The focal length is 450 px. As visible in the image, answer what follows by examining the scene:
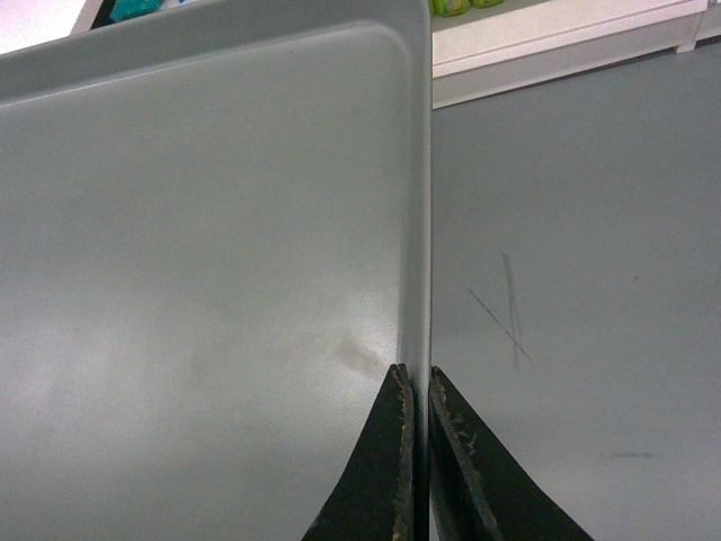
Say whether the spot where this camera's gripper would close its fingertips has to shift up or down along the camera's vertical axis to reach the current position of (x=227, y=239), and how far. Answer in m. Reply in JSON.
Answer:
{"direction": "up", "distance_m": 0.035}

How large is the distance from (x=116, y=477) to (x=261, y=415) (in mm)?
42

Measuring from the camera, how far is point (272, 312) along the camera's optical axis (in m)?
0.124

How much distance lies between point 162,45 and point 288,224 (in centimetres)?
10.9

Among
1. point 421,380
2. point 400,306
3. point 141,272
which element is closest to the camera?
point 421,380

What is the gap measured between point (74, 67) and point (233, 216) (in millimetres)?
121

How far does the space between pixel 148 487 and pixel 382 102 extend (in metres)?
0.130

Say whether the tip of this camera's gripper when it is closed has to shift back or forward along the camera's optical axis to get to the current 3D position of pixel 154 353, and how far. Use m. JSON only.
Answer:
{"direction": "forward", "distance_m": 0.027}

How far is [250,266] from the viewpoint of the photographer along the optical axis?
0.133m

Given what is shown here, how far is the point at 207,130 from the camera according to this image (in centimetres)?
16.6

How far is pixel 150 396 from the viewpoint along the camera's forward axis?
123 millimetres

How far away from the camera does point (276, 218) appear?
139mm

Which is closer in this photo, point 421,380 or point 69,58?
point 421,380

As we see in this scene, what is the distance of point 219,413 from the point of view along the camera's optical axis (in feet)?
0.381

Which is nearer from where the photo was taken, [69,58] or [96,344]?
[96,344]

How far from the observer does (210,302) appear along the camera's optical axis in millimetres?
131

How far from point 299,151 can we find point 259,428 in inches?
3.44

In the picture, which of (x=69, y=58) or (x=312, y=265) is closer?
(x=312, y=265)

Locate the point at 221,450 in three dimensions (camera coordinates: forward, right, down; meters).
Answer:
(0.112, -0.037, 0.043)

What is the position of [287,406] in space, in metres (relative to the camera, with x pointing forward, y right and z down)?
(0.112, -0.020, 0.032)

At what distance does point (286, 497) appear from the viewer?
0.340 ft

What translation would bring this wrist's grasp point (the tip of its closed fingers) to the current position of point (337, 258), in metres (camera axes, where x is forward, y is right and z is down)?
(0.025, -0.018, -0.029)

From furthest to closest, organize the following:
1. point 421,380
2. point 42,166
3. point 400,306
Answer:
point 42,166 → point 400,306 → point 421,380

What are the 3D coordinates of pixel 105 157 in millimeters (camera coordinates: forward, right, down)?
(175, -103, -47)

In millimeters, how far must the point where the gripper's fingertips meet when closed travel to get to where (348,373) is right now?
17

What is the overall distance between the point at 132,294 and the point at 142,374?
0.027 meters

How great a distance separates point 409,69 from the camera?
0.490ft
